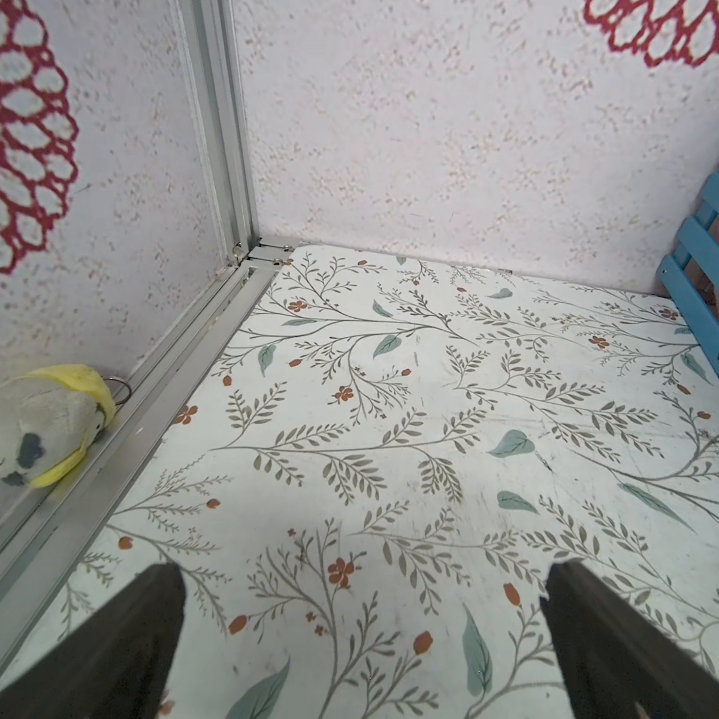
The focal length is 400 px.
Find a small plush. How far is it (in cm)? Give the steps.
Pixel: (29, 425)
Edge pixels: (19, 377), (58, 479)
Apparent span = √((58 − 19)² + (479 − 377)²) = 109 px
Actual span ≈ 6.1 cm
Distance = focal length × actual span / apparent span = 400 × 6.1 / 109 = 22.4 cm
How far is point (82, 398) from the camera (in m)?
0.251
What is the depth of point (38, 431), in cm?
22.7
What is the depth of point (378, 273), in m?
0.391
